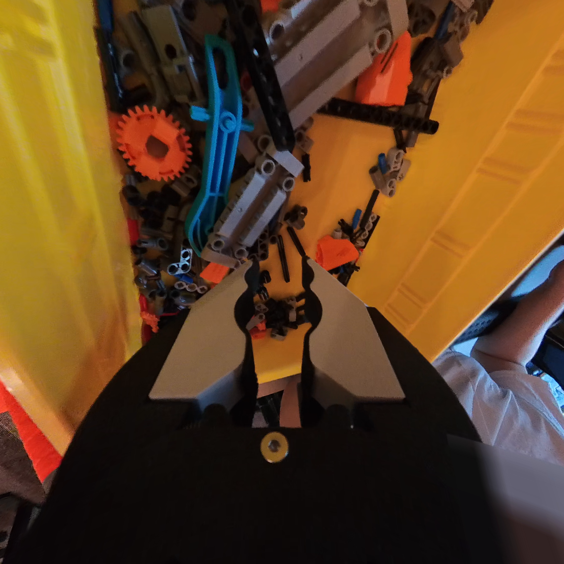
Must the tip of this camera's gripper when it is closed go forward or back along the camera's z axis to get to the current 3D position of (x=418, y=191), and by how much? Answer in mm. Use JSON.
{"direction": "forward", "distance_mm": 20}

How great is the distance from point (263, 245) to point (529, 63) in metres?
0.169

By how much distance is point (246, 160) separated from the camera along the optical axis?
0.128 meters

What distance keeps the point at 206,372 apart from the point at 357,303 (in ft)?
0.204

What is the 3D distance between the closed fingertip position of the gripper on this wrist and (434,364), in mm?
464

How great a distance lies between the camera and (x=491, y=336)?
0.546 m

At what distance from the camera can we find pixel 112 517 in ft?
0.135

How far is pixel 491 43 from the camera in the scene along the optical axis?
0.427 feet

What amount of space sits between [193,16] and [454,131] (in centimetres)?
15.5

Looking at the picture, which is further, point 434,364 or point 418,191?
point 434,364

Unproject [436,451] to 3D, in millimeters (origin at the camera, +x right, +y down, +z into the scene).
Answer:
(34, 38, 52)

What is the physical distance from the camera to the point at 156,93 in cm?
9.8

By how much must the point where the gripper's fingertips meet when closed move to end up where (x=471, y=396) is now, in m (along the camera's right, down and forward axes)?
(0.324, 0.210, 0.251)

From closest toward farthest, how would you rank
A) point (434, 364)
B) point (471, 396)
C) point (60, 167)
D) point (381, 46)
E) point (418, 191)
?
point (60, 167), point (381, 46), point (418, 191), point (471, 396), point (434, 364)

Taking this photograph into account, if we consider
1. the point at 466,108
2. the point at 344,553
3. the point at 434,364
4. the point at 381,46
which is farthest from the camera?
the point at 434,364

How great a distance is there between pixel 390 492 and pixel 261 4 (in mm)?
161

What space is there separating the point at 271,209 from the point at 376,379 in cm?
10.1

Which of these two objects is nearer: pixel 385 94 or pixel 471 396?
pixel 385 94

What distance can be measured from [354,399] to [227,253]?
106mm

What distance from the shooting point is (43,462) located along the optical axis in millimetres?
730

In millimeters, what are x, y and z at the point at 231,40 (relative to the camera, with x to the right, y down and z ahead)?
(-20, -99, 97)

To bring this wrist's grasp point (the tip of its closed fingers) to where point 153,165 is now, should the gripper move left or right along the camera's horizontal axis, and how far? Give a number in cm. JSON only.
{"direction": "left", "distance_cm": 5.7}

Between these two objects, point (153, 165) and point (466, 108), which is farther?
point (466, 108)

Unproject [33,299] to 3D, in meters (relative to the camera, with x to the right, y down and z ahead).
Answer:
(-0.053, 0.004, 0.051)

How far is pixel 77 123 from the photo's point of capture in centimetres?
6.7

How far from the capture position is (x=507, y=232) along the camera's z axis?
136mm

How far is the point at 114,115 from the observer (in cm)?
9.7
